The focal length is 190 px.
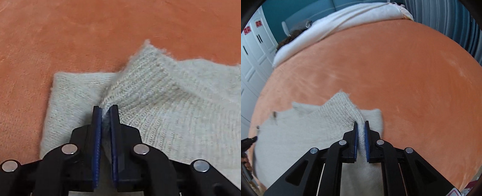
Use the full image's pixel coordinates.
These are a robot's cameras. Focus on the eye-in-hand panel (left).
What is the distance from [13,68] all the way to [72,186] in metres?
0.096

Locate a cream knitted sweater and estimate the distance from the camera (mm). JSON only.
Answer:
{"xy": [200, 118], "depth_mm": 173}

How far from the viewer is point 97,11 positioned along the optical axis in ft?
0.540

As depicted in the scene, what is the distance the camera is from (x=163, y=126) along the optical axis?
156mm

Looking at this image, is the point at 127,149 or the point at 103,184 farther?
the point at 103,184

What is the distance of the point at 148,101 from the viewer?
0.510 ft

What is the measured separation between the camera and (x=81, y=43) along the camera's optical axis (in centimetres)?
15.0

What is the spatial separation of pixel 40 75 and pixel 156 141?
101 millimetres

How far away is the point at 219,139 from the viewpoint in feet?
0.575

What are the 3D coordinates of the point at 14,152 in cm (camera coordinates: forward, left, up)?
(11.2, 6.9, -4.0)

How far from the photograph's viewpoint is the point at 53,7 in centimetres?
14.9

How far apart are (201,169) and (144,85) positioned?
91 mm

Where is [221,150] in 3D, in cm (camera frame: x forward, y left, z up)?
(17.3, -10.1, -5.6)

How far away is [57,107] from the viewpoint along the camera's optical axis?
0.418 ft

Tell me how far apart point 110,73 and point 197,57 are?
0.339 feet

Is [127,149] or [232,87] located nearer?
[127,149]

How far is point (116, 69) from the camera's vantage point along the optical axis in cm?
15.5

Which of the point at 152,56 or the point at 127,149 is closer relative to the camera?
the point at 127,149
